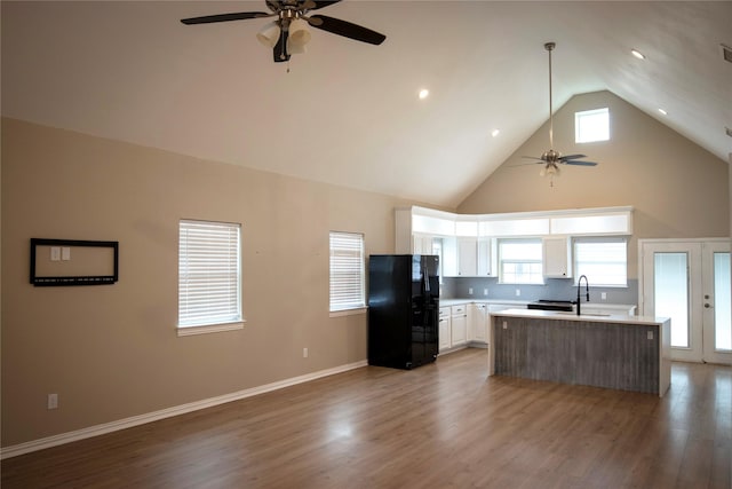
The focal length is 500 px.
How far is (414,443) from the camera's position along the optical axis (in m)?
4.22

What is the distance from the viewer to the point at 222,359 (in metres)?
5.49

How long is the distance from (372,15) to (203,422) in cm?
426

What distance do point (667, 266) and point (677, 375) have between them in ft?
6.34

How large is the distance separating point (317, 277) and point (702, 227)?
6.08 meters

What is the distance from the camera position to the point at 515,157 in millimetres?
9570

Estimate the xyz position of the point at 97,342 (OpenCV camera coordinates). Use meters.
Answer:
(-2.40, 0.88, 4.43)

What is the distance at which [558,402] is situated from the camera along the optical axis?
5.50 m

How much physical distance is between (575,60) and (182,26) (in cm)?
558

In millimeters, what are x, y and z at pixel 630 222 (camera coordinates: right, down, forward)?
(4398, -361, 8234)

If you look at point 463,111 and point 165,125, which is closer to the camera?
point 165,125

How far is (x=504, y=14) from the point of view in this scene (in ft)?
18.0

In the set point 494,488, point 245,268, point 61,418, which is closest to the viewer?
point 494,488

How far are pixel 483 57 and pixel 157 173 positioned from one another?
4.14 metres

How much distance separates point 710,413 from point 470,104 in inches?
187

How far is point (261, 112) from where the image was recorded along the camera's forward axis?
523cm

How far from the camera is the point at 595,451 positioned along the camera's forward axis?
405cm

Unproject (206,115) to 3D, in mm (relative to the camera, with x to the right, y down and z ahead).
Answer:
(-1579, -1279, 4906)

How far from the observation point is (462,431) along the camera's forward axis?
4.54 meters

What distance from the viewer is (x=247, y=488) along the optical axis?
11.1 feet

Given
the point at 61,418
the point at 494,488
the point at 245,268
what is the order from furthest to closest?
the point at 245,268
the point at 61,418
the point at 494,488

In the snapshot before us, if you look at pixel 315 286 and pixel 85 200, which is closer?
pixel 85 200

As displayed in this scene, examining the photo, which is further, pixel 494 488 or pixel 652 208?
pixel 652 208
